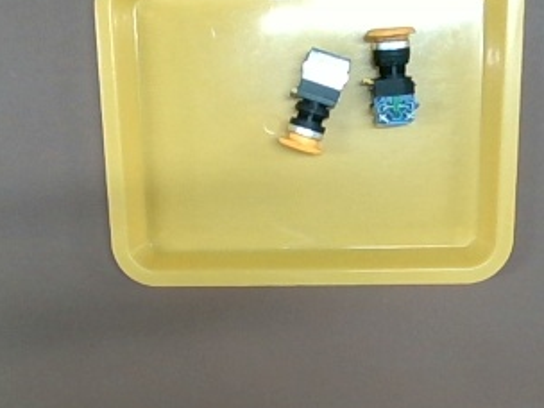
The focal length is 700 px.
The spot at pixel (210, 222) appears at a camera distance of 0.60 meters.
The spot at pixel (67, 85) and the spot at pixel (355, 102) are 0.24 meters apart.
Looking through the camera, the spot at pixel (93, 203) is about 0.60 meters away.
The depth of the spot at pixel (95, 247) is 0.61 meters.
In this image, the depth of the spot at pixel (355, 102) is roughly 0.57 meters.
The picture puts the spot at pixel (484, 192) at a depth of 0.57 meters.
